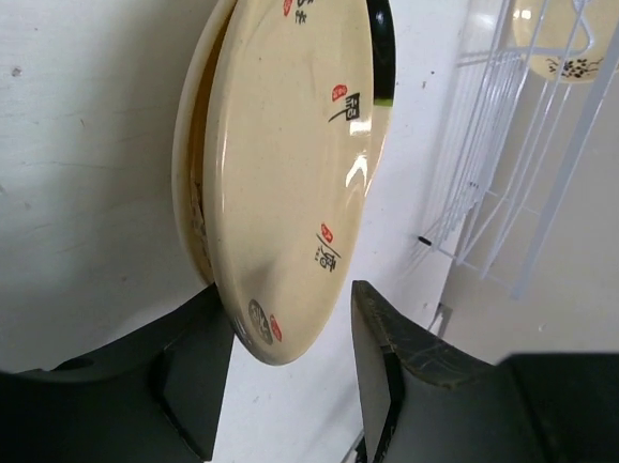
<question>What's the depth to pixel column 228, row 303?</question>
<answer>I'd estimate 12.0 cm.</answer>
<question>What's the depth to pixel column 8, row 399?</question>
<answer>I'd estimate 4.2 cm.</answer>
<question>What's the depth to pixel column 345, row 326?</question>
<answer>I'd estimate 36.0 cm.</answer>
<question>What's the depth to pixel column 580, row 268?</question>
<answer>I'd estimate 74.0 cm.</answer>
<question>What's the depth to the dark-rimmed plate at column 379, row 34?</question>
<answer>I'd estimate 19.2 cm.</answer>
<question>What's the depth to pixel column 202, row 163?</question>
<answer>I'd estimate 10.3 cm.</answer>
